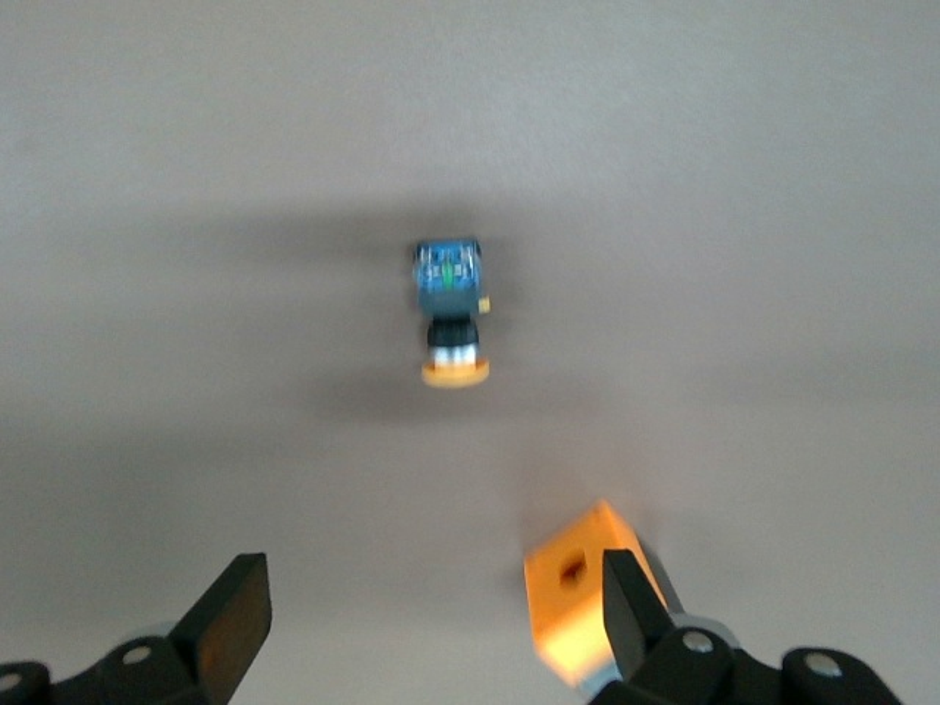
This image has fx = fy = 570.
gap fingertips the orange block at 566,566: 205 millimeters
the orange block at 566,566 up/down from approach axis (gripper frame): 89 millimeters down
